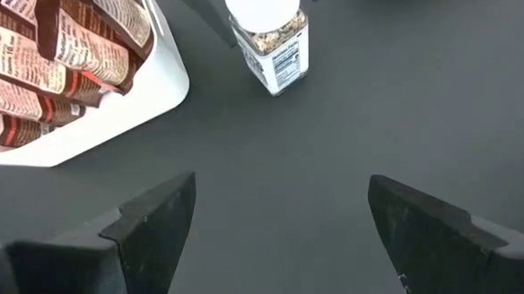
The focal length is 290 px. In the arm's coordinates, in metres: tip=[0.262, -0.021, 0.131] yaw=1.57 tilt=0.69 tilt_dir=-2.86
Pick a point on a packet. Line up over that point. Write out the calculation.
Packet: at (6, 131)
Going straight down, the gripper lands at: (308, 204)
Error right in the image: about -0.240 m
Error up in the image: about 0.058 m
Image right, in the arm's axes = (cos(yaw), sin(yaw)) = (cos(1.57), sin(1.57)) = (0.001, 1.000)
Image up, in the arm's axes = (-sin(yaw), cos(yaw)) = (-1.000, 0.001)
Move = error right * image right + error up * image up = -0.240 * (0.001, 1.000) + 0.058 * (-1.000, 0.001) = (-0.058, -0.240) m
Goal = tip + move = (0.262, -0.021) + (-0.058, -0.240) = (0.204, -0.261) m
Distance to move = sqrt((-0.058)^2 + (-0.240)^2) = 0.247 m
Lined up before moving (within 0.02 m)? 0.247 >= 0.02, so no
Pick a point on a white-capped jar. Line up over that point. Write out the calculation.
White-capped jar: at (269, 21)
Going straight down, the gripper lands at: (308, 204)
Error right in the image: about -0.010 m
Error up in the image: about 0.097 m
Image right, in the arm's axes = (cos(yaw), sin(yaw)) = (cos(1.57), sin(1.57)) = (0.001, 1.000)
Image up, in the arm's axes = (-sin(yaw), cos(yaw)) = (-1.000, 0.001)
Move = error right * image right + error up * image up = -0.010 * (0.001, 1.000) + 0.097 * (-1.000, 0.001) = (-0.097, -0.010) m
Goal = tip + move = (0.262, -0.021) + (-0.097, -0.010) = (0.165, -0.031) m
Distance to move = sqrt((-0.097)^2 + (-0.010)^2) = 0.098 m
Lined up before moving (within 0.02 m)? 0.098 >= 0.02, so no
